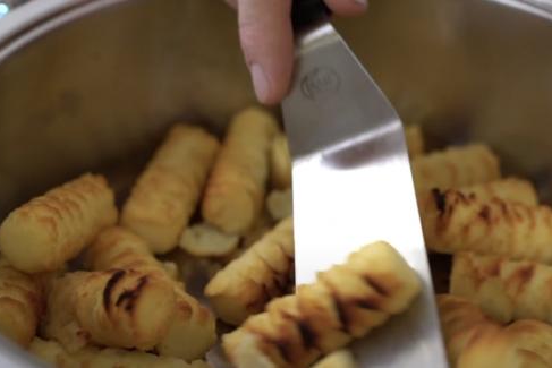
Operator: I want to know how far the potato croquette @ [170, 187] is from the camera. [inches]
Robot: ~21.3 inches
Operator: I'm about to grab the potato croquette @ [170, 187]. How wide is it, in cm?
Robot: ~2.5 centimetres
